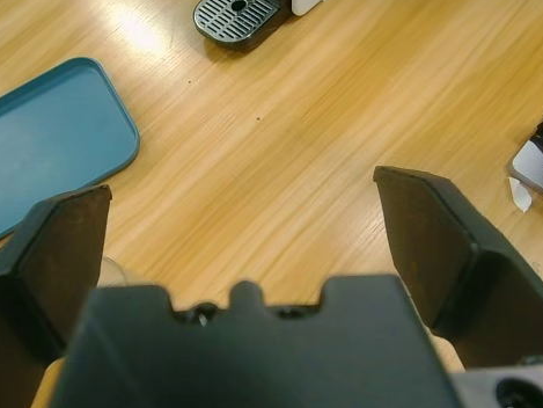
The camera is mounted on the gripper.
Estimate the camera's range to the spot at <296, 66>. around 397 mm
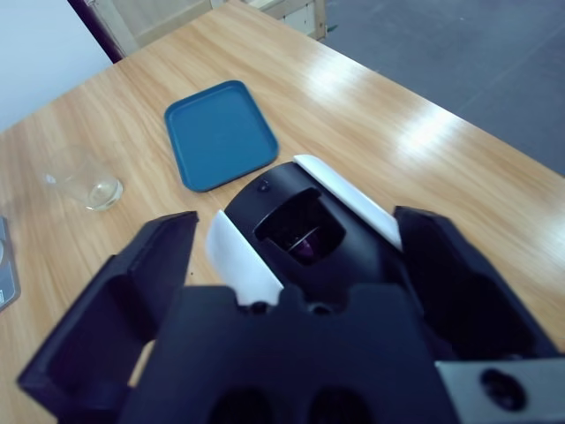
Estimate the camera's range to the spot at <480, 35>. around 1713 mm
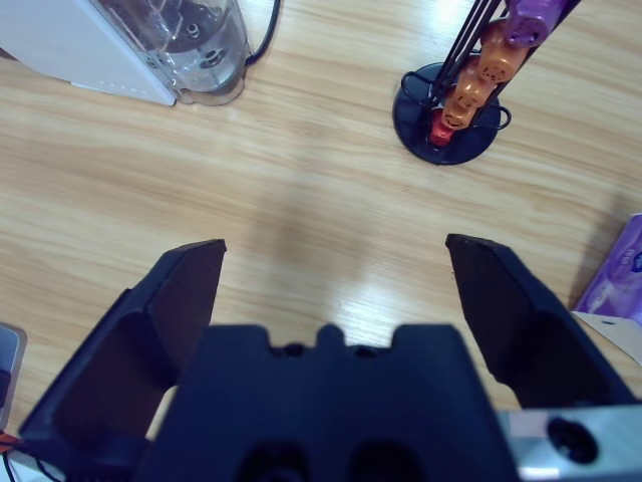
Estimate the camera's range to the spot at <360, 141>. around 319 mm
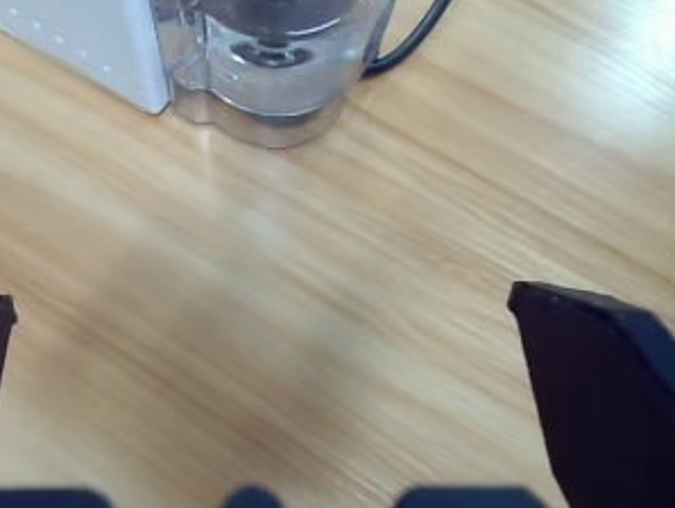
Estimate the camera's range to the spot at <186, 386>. around 259 mm
